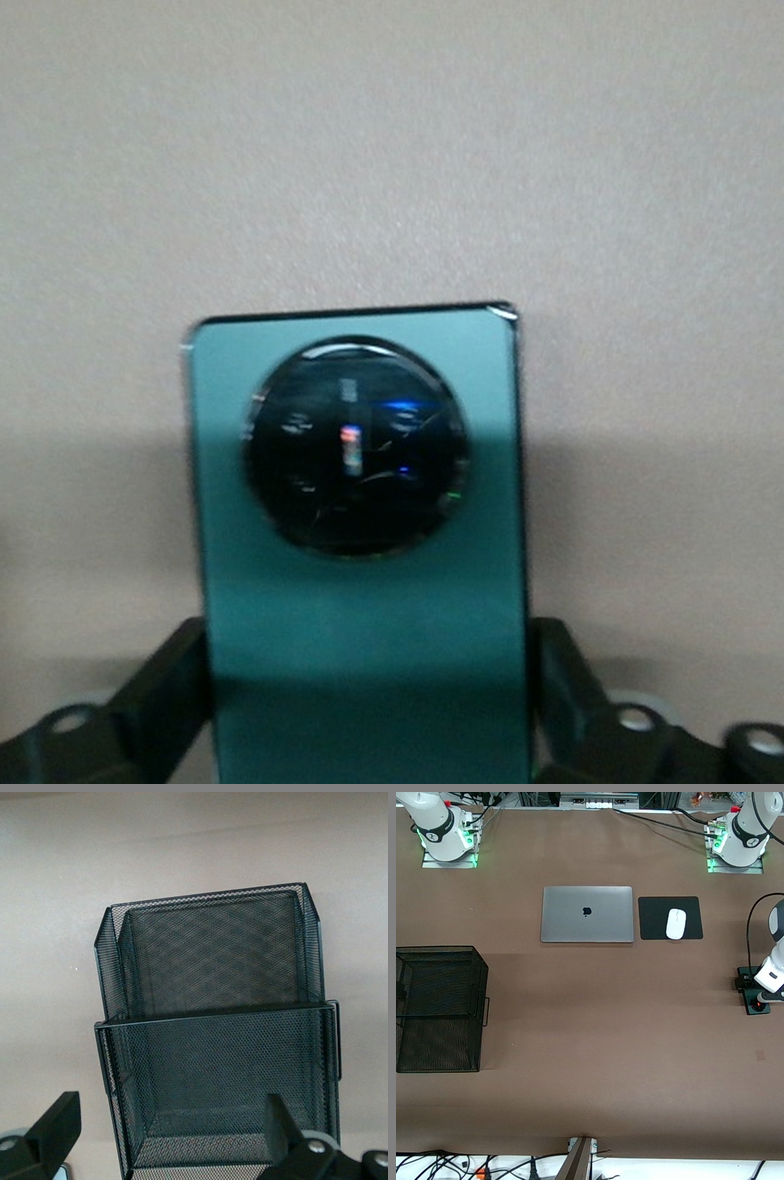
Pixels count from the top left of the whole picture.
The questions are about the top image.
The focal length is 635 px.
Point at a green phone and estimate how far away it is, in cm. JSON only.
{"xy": [360, 539], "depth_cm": 12.8}
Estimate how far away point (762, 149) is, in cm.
14.1
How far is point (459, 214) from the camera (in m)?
0.142
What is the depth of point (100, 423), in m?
0.145
